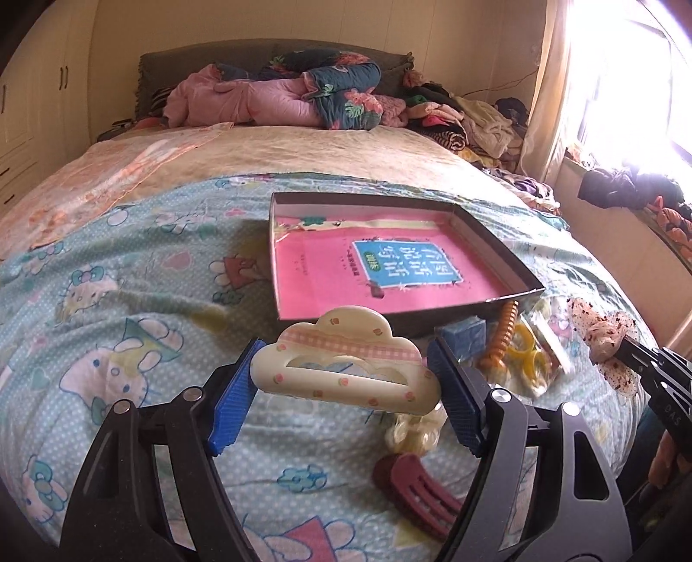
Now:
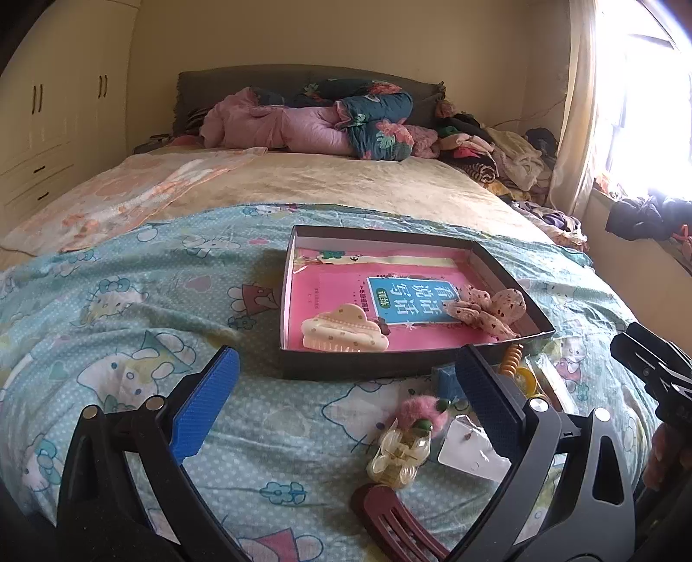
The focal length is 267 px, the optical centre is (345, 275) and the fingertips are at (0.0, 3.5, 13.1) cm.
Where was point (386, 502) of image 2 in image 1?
[412, 471]
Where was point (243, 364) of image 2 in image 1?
[235, 342]
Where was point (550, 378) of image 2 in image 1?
[545, 335]
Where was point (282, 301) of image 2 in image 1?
[271, 271]
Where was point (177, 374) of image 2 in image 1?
[166, 362]
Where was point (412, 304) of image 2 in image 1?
[402, 266]
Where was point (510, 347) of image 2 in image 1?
[505, 304]
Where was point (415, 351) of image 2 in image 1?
[412, 311]
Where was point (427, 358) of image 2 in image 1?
[426, 319]
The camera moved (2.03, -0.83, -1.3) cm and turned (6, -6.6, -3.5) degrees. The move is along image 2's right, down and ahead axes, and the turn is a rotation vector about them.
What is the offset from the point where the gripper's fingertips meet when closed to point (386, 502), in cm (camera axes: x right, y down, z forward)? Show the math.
In image 1: (412, 471)
Lens distortion: noticeable, but triangulation still works here
Without the rotation = (412, 471) rotated by (-6, 6.6, 3.5) degrees = (439, 532)
Disparity in x = 439 − 386 = 53 px
Pixels from centre = 439 − 345 = 94 px
Depth = (focal length × move right − pixels from centre × move ahead) ÷ disparity = (267 × 2.03 − 94 × (-1.3)) ÷ 53 = (542.01 − (-122.2)) ÷ 53 = 664.21 ÷ 53 = 12.5 cm
Right of the camera ≈ 2.6 cm
Down from the camera ≈ 14.8 cm
Offset = (right, down, depth) − fingertips = (2.6, 14.8, 12.5) − (0.0, 3.5, 13.1) = (2.6, 11.3, -0.6) cm
Between the fingers? no
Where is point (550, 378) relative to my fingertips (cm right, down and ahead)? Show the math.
In image 1: (545, 335)
Lens distortion: too large to triangulate
Depth ≈ 19.8 cm
Right of the camera ≈ 21.1 cm
Down from the camera ≈ 10.7 cm
Offset = (right, down, depth) − fingertips = (21.1, 10.7, 19.8) − (0.0, 3.5, 13.1) = (21.1, 7.2, 6.7) cm
Between the fingers? no
